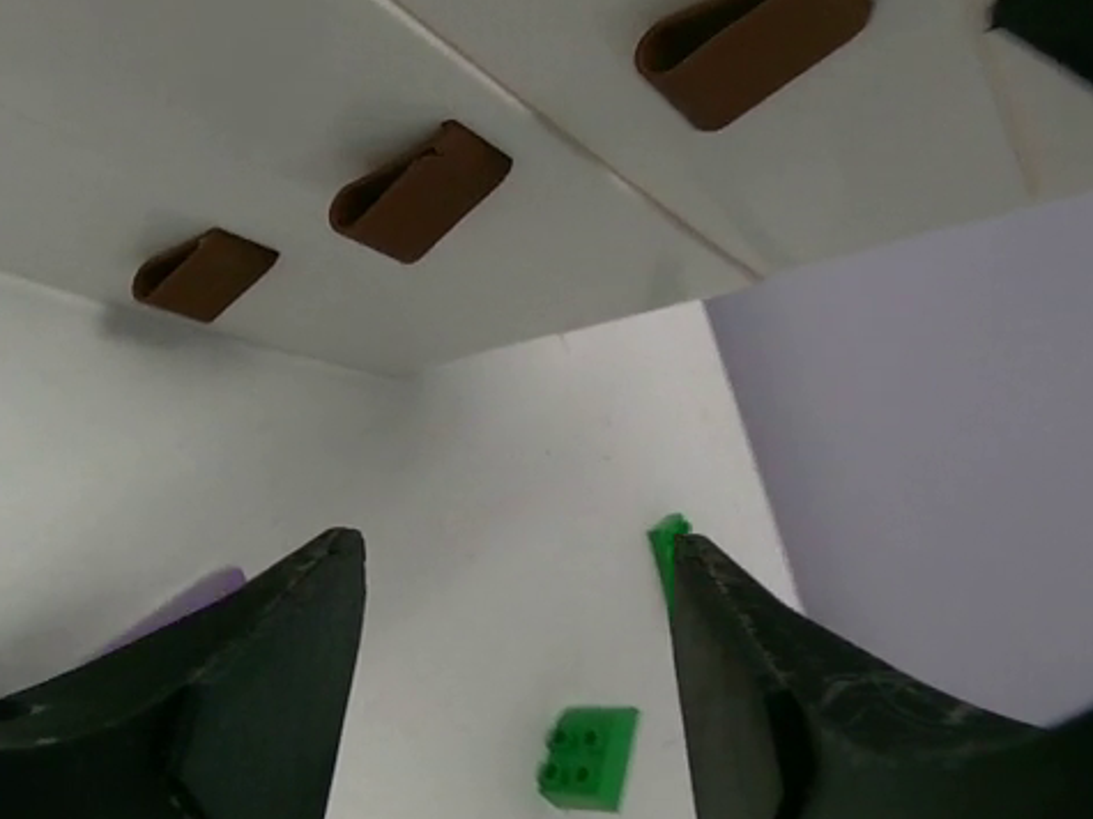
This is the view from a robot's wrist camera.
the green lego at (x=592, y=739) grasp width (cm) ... 3.5
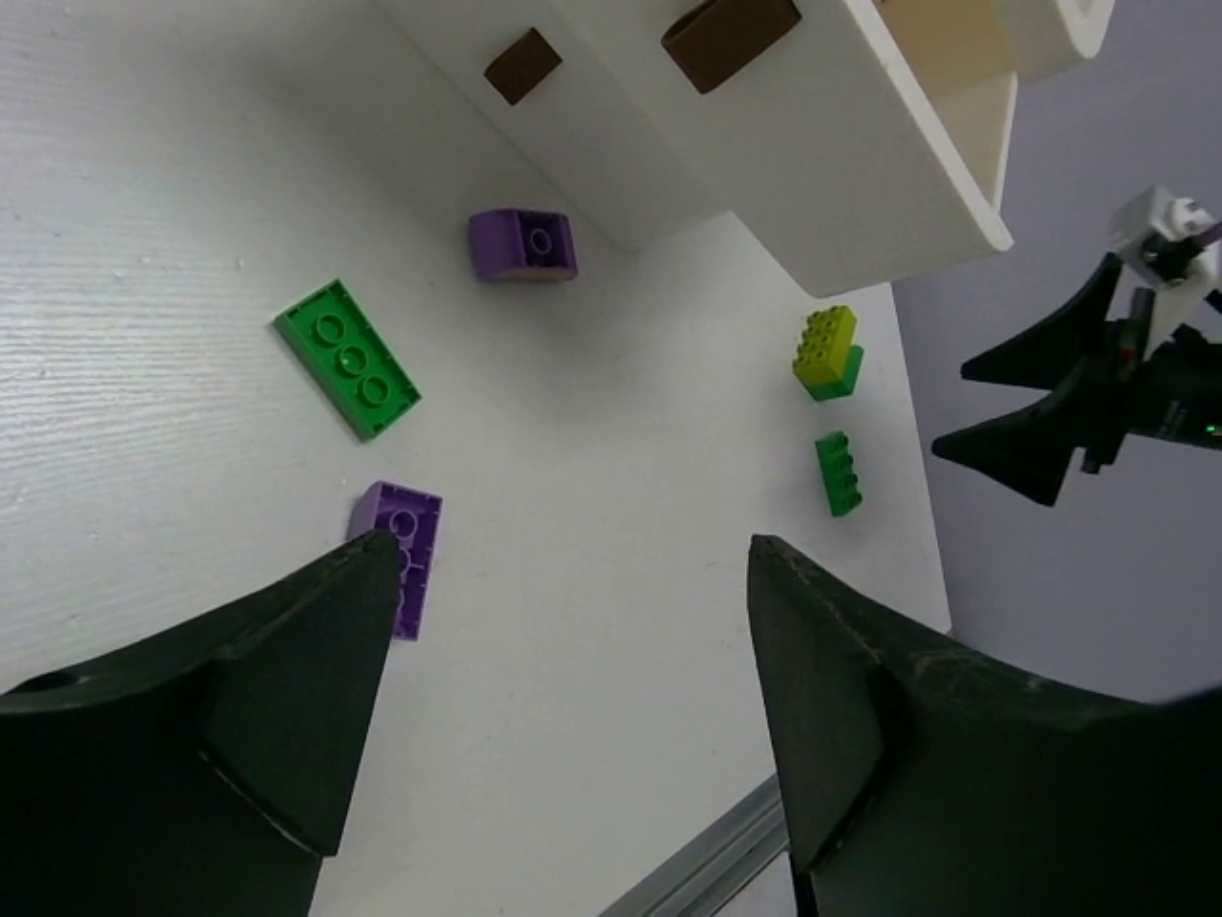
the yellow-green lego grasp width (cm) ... 3.7
